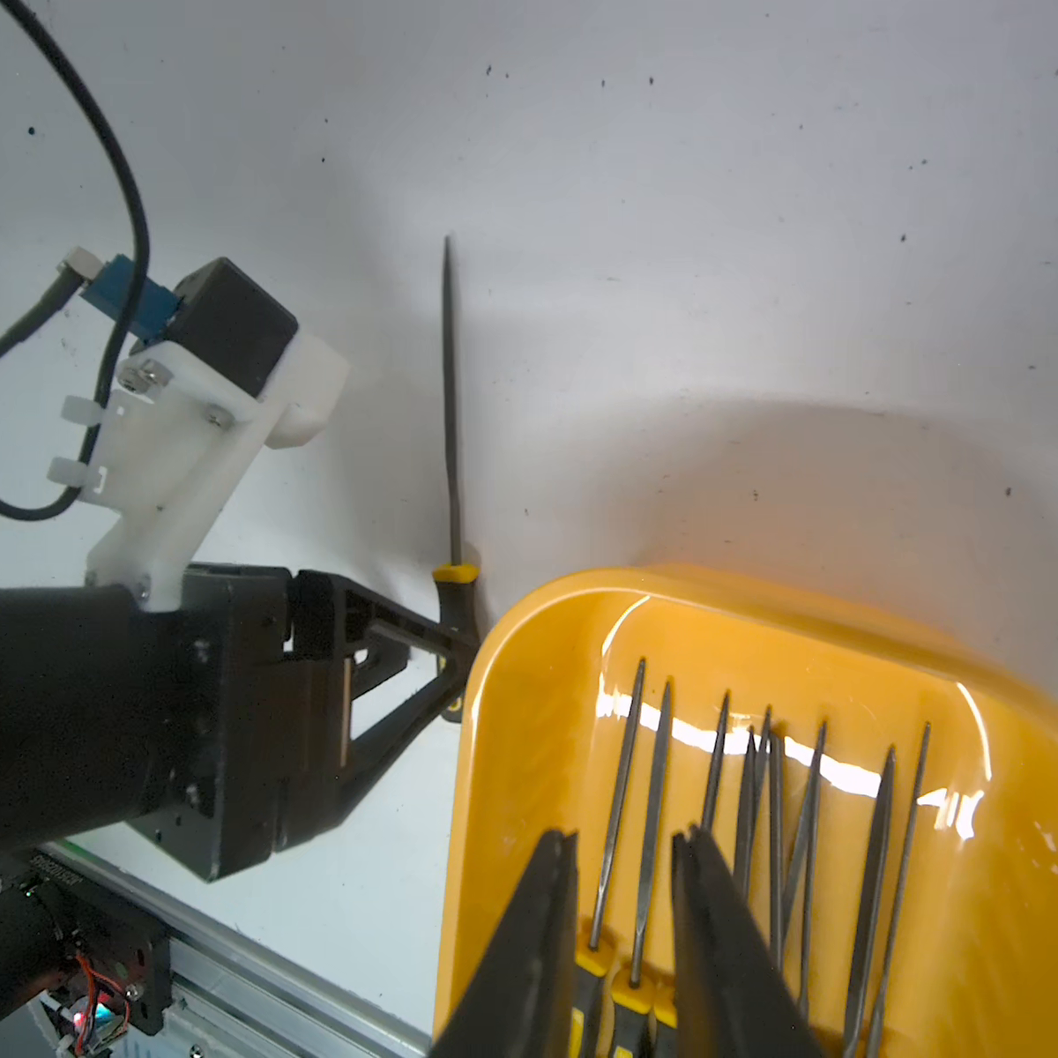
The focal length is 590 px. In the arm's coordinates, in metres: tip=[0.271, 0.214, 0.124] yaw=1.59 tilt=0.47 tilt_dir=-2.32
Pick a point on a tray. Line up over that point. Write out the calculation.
Tray: at (1044, 871)
Where the gripper would land: (734, 634)
Gap right in the picture ≈ 0.085 m
Gap up in the picture ≈ -0.040 m
Picture right, in the arm's axes = (cos(yaw), sin(yaw)) = (cos(1.59), sin(1.59)) = (-0.019, 1.000)
Picture up, in the arm's axes = (-sin(yaw), cos(yaw)) = (-1.000, -0.019)
Move = gap right * picture right + gap up * picture up = 0.085 * (-0.019, 1.000) + (-0.040) * (-1.000, -0.019) = (0.038, 0.086) m
Target = tip + move = (0.271, 0.214) + (0.038, 0.086) = (0.309, 0.300) m
Length of the move = sqrt(0.038^2 + 0.086^2) = 0.094 m
Already lined up (within 0.02 m)? 0.094 >= 0.02, so no
